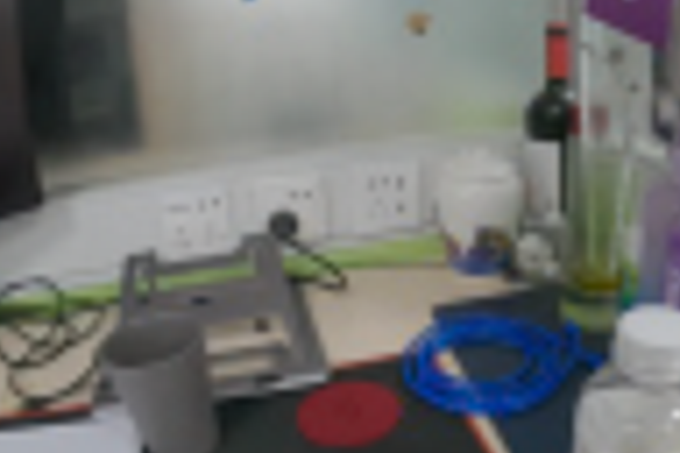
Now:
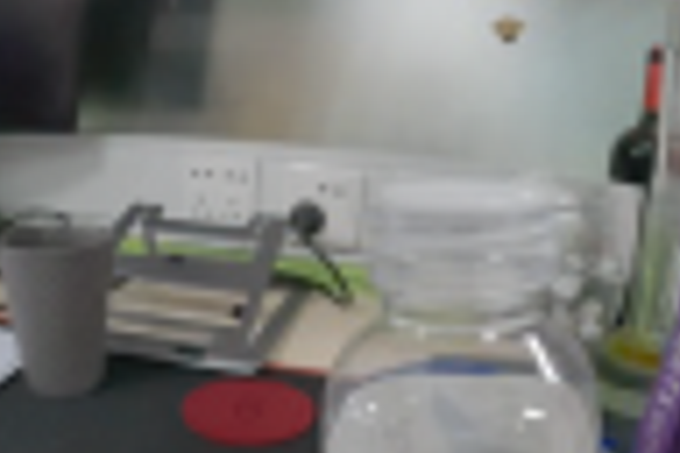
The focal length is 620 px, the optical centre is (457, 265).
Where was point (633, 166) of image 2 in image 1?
[549, 126]
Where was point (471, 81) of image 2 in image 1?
[395, 73]
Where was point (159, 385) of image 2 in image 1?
[263, 417]
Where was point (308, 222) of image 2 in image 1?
[285, 227]
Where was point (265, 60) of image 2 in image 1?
[206, 91]
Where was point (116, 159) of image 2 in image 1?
[86, 217]
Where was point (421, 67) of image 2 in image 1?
[350, 70]
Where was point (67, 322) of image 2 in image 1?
[197, 403]
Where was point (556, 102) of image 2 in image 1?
[468, 77]
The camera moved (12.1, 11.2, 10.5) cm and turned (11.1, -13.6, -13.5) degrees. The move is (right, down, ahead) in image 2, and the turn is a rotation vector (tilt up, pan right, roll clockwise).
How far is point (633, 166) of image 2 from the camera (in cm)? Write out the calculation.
Same point in image 1: (549, 126)
Lens distortion: too large to triangulate
Depth ≈ 54.7 cm
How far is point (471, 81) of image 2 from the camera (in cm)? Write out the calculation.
Same point in image 1: (395, 73)
Lens distortion: too large to triangulate
Depth ≈ 62.1 cm
